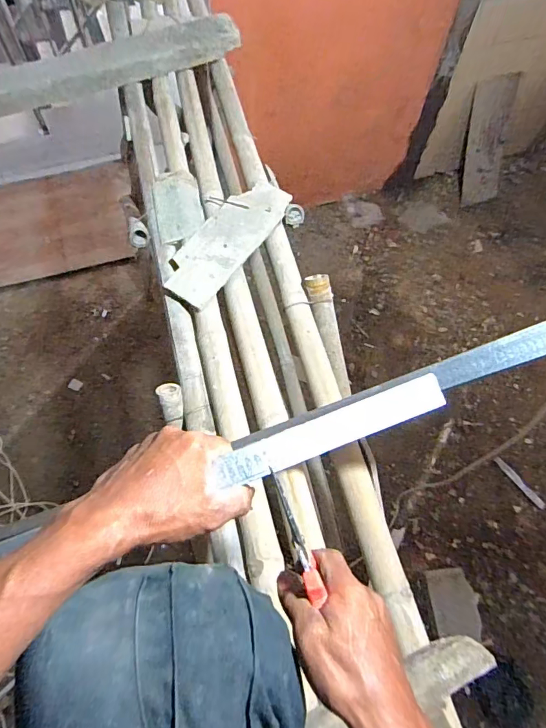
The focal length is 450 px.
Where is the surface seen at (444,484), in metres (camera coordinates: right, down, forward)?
(0.910, 0.639, 2.370)

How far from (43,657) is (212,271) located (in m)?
0.76

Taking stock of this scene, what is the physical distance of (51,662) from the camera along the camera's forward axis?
0.889 ft

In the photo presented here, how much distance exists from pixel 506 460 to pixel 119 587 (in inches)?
102.12

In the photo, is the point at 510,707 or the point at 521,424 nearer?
the point at 510,707

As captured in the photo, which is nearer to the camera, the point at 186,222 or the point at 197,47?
the point at 186,222

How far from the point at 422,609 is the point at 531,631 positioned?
0.51 m

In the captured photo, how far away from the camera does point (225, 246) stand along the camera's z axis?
3.145 ft

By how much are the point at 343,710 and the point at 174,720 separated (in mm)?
116

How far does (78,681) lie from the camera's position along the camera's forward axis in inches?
10.34

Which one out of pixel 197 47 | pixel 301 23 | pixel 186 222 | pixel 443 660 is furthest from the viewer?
pixel 301 23

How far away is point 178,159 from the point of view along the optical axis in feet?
3.65

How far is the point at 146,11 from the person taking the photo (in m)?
1.40

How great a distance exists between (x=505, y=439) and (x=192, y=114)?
2.27 meters

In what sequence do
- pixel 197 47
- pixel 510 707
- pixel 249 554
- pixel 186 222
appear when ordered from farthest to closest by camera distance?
pixel 510 707, pixel 197 47, pixel 186 222, pixel 249 554

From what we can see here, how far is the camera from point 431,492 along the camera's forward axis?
2.36 m

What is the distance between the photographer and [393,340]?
109.93 inches

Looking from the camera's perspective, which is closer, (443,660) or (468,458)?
(443,660)

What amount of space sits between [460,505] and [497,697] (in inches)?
32.30

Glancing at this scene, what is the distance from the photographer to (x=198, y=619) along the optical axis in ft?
0.94

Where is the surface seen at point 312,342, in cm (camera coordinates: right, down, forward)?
(7.6, -4.2, 87.3)

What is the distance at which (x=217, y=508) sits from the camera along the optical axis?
1.088ft

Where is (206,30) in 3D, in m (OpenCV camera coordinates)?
(-0.189, -0.951, 1.276)
